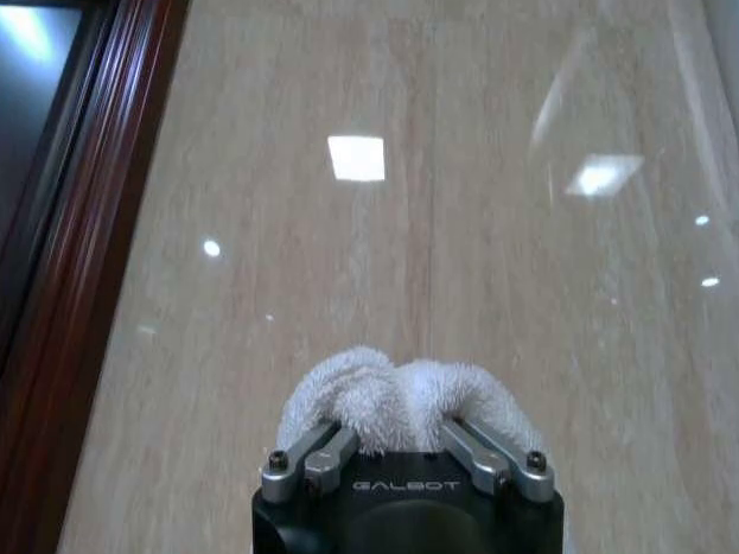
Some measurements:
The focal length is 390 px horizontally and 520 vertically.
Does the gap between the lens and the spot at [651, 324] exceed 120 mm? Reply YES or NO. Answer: YES
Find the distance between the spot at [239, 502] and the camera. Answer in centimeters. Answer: 25.5 cm
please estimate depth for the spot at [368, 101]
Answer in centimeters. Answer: 35.5 cm
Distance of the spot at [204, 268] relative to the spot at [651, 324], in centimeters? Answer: 34.7 cm
